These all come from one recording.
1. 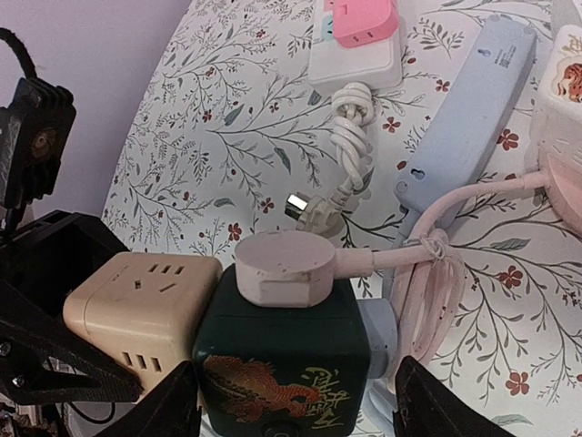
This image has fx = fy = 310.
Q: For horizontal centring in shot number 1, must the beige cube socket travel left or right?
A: Right
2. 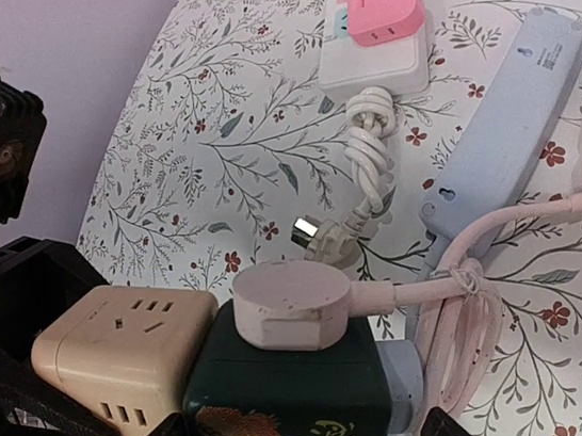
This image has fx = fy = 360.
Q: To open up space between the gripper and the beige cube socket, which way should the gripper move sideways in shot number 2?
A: Right
